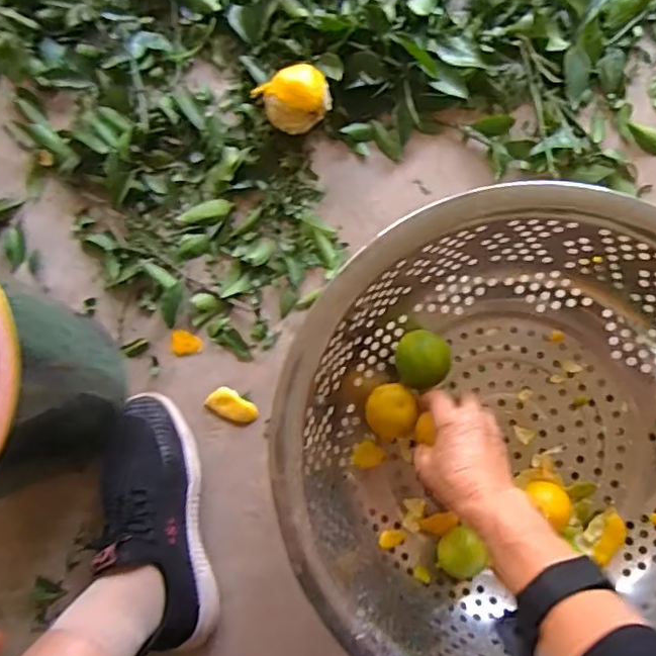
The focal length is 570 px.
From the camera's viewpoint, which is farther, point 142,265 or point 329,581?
point 142,265

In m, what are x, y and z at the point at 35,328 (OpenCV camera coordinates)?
(-0.220, 0.000, 0.433)

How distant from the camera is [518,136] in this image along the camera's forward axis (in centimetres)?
60.8

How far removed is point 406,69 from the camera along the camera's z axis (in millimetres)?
616

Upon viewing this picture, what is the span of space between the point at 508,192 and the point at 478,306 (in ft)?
0.497

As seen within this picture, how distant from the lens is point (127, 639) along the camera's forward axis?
455mm

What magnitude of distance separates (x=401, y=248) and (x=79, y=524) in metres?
0.423

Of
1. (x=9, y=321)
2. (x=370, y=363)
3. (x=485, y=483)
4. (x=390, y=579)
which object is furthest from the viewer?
(x=370, y=363)

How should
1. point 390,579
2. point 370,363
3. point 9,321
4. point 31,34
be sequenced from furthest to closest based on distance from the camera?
point 31,34
point 370,363
point 390,579
point 9,321

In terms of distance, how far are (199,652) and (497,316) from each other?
0.444m

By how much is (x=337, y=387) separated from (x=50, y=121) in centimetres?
44.3

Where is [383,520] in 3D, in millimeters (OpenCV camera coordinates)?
(55, 189, 560)

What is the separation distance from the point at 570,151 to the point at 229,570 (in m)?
0.553

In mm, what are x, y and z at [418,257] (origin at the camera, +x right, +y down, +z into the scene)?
(78, -61, 493)

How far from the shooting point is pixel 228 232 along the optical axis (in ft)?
2.014

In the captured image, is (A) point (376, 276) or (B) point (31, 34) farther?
(B) point (31, 34)

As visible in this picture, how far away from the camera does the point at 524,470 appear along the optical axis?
1.838 feet

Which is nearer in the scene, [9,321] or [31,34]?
[9,321]

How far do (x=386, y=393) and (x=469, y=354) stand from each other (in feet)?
0.339

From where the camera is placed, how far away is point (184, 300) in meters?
0.603

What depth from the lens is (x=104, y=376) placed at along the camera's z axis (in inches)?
21.60

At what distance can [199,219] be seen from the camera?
0.618 meters

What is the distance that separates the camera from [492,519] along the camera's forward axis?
0.399 m
